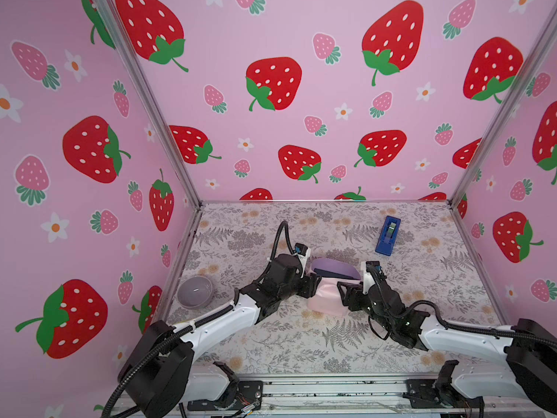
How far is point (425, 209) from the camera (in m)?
1.224
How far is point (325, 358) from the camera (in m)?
0.822
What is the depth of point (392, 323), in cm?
67.4
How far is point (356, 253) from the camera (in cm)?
106.8
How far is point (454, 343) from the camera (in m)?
0.544
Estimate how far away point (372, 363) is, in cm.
81.4
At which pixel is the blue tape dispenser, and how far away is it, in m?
(387, 236), 1.045 m
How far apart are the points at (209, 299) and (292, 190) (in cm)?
59.1
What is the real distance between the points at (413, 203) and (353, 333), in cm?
67.8
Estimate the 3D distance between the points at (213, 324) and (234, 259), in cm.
56.5
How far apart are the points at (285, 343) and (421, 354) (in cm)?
41.8
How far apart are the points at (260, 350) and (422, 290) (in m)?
0.587
